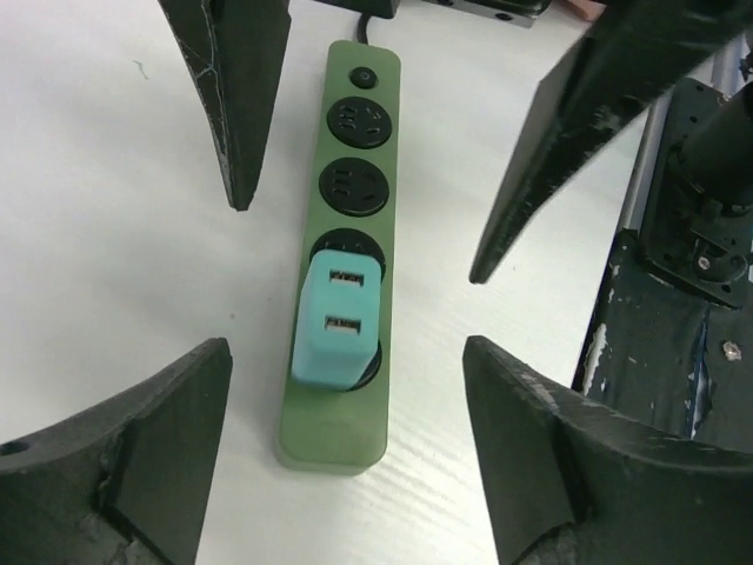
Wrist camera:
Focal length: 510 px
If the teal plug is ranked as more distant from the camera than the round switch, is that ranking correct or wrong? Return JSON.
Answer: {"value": "wrong"}
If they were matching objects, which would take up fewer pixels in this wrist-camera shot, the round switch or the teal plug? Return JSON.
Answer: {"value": "the round switch"}
